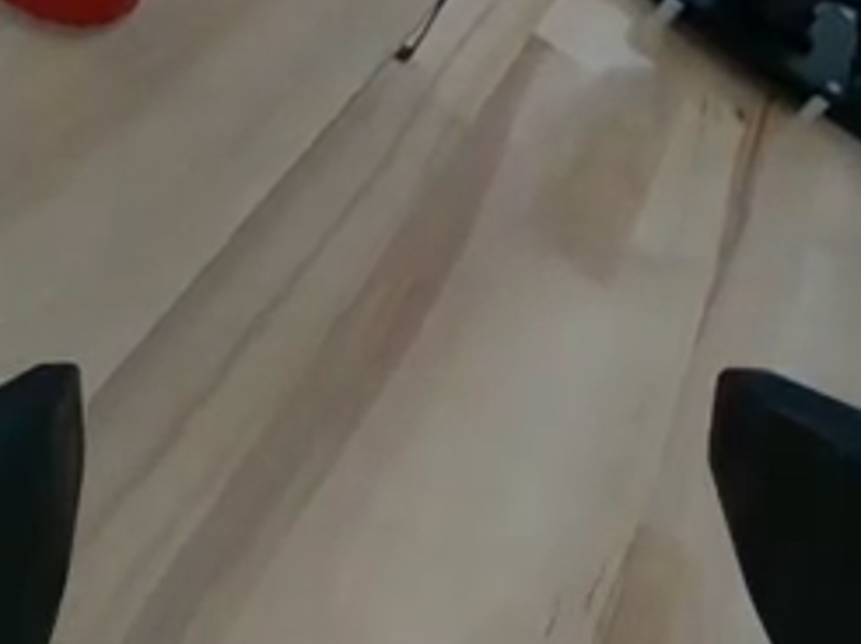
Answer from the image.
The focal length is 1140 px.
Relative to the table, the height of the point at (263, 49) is 0.047 metres.
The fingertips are 0.240 metres off the table.
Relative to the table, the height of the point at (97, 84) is 0.047 metres.
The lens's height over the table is 0.323 metres.
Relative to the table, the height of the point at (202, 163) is 0.047 metres.
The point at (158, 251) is 0.047 metres above the table.
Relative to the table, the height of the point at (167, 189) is 0.047 metres.
